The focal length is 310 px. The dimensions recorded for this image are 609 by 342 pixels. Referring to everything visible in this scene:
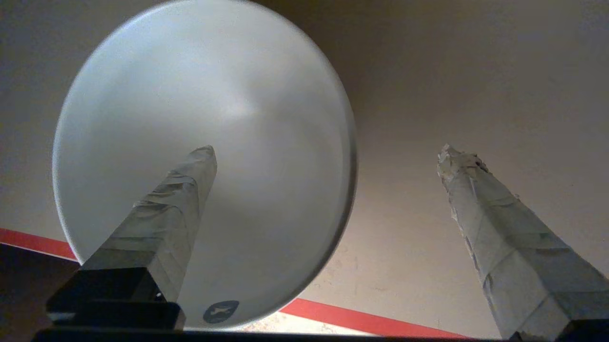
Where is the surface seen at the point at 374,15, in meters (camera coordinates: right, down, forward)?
(0.035, -0.080, 0.155)

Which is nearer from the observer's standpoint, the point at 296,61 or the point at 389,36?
the point at 296,61

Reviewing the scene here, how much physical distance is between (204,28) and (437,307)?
162 millimetres

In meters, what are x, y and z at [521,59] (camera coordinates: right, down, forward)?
(0.102, -0.053, 0.142)

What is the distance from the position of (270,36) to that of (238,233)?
85 millimetres

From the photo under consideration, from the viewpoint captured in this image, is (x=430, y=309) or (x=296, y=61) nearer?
(x=296, y=61)

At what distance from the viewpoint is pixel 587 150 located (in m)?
0.136

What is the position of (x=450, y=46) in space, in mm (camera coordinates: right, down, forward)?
(71, -61, 148)

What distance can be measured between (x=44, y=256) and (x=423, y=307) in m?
0.232

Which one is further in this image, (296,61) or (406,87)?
(406,87)

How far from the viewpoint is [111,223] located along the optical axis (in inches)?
4.94

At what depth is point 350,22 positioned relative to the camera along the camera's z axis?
0.157m

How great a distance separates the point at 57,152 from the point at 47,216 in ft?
0.351

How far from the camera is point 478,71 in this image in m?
0.146

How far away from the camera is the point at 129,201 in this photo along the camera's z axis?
0.439 ft

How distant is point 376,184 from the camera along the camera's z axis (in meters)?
0.155

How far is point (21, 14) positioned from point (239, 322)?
248 millimetres

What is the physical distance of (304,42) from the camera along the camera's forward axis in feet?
0.336

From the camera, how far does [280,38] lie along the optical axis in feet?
0.361

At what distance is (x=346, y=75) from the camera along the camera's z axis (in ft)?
0.517

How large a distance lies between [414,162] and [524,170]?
0.162 ft
